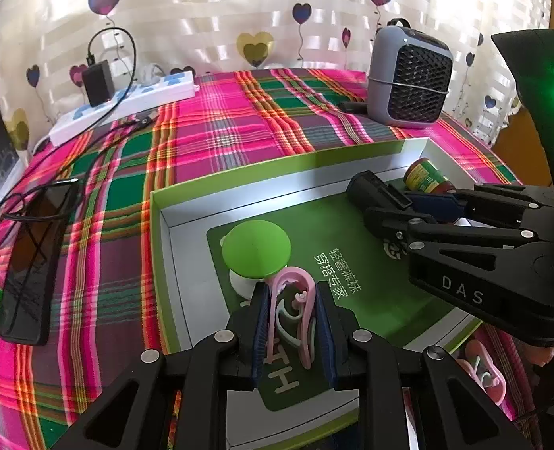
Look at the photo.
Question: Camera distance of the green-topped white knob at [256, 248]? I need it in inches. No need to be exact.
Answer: About 5 inches.

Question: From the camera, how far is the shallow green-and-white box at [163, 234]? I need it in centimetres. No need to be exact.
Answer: Around 14 centimetres.

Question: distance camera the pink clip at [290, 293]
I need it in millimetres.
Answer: It's 118 millimetres away.

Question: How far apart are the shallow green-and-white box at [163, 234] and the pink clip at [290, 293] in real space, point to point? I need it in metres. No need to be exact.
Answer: My estimate is 0.08 metres.

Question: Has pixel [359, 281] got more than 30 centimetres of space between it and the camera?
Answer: No.

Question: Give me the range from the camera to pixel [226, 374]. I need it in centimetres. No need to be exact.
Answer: About 6 centimetres.

